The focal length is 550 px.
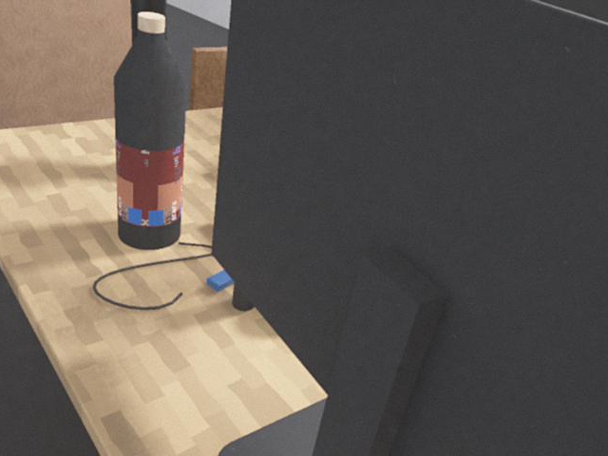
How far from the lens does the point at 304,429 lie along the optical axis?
22.34 inches

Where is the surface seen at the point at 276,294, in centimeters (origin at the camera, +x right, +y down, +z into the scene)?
(-2.5, 6.4, 52.9)

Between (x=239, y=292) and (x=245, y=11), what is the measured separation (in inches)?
13.80

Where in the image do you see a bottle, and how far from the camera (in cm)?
[149, 140], 71.1 cm

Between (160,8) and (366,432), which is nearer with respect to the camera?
(366,432)

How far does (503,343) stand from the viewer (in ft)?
1.033

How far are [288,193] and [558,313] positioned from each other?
25.5cm

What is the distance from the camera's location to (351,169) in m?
0.400

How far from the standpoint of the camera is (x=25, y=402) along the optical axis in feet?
4.382

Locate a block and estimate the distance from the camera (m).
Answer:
[219, 280], 0.744 m

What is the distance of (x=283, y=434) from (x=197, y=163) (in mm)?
613

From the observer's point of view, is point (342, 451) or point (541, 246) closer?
point (541, 246)

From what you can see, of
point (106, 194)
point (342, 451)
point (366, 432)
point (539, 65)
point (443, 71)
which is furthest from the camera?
point (106, 194)

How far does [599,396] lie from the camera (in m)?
0.270

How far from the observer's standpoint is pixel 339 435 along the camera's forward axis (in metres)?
0.433

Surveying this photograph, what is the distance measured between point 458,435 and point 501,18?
0.258m

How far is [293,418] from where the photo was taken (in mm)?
578

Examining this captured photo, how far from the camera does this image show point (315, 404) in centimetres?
59.7

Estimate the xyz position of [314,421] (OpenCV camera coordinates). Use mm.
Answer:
(12, 201, 578)
